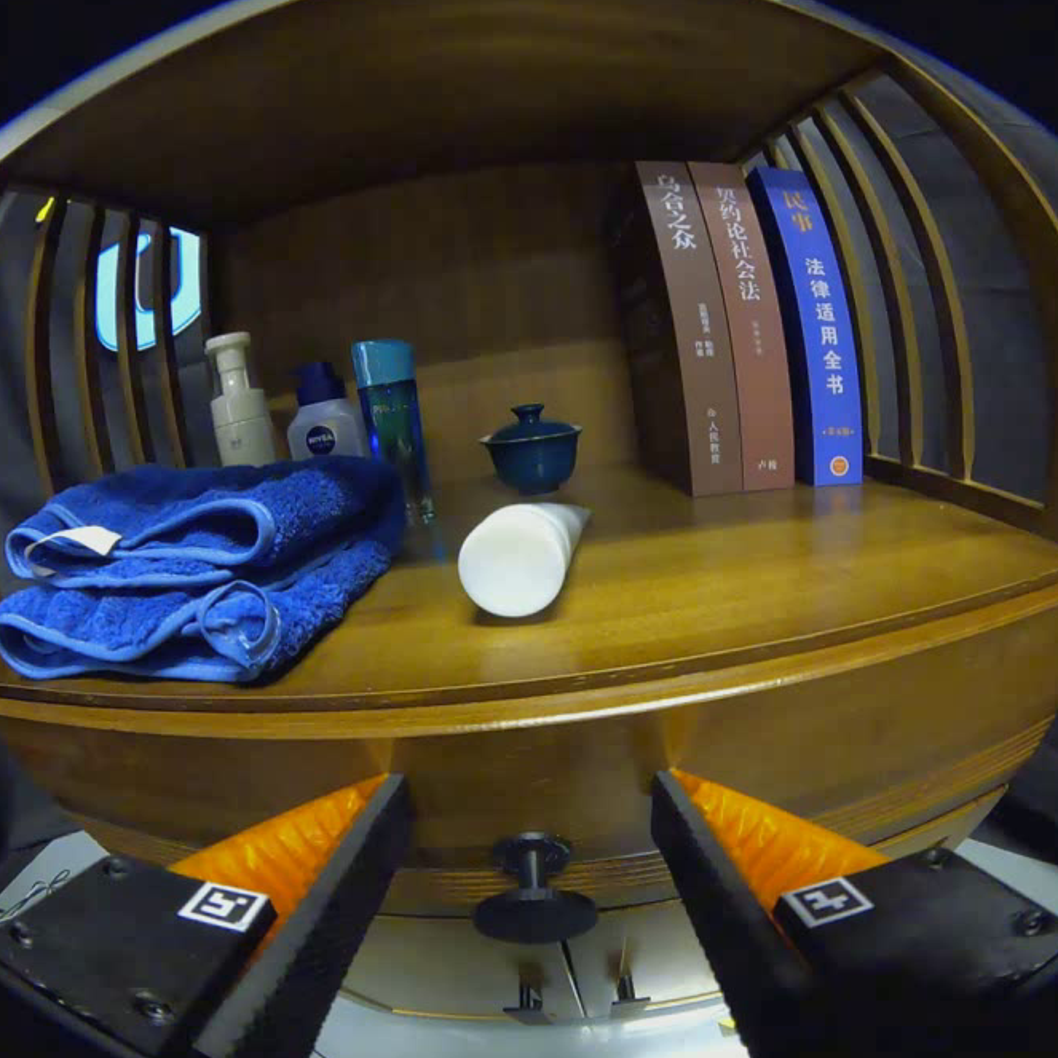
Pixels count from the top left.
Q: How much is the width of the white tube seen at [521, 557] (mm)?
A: ~37 mm
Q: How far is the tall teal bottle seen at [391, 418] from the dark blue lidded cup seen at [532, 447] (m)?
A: ~0.096 m
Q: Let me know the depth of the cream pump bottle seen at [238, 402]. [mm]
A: ~315 mm
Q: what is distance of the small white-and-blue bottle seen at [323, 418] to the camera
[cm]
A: ~34.1 cm
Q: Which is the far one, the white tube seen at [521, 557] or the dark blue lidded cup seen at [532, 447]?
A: the dark blue lidded cup
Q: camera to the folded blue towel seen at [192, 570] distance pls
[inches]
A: ~6.3 in
